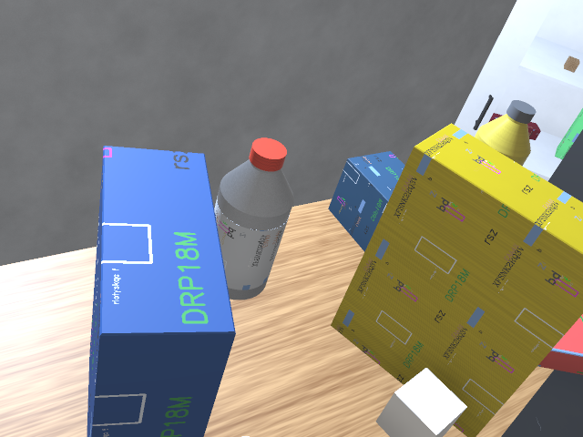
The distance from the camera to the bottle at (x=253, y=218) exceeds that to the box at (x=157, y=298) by 22.9 cm.
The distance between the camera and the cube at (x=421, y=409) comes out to 49.3 cm.
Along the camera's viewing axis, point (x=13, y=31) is 51.1 cm out.
